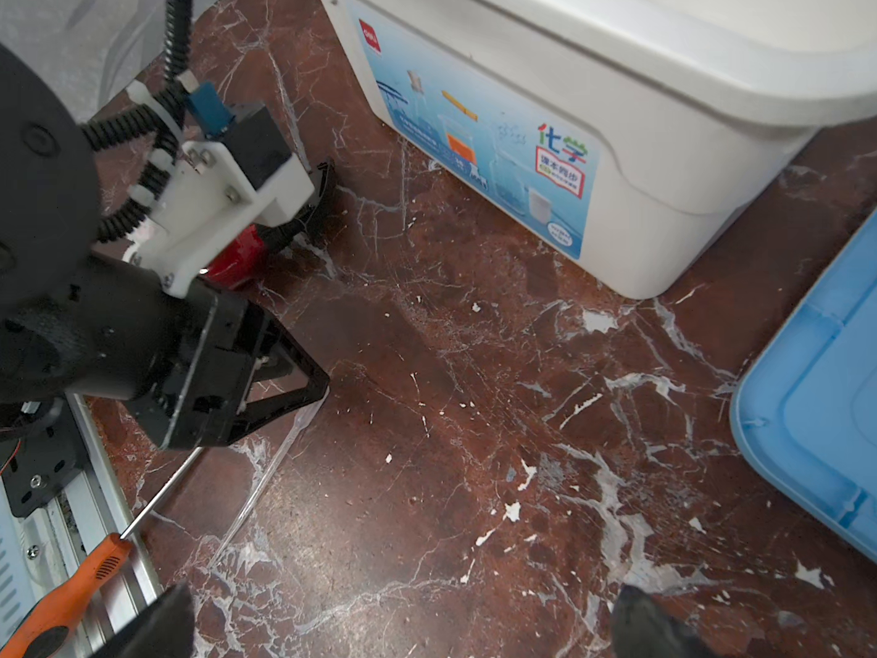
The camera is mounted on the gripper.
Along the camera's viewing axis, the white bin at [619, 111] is 15 cm out.
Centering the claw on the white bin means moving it 8 cm to the right and 10 cm up.
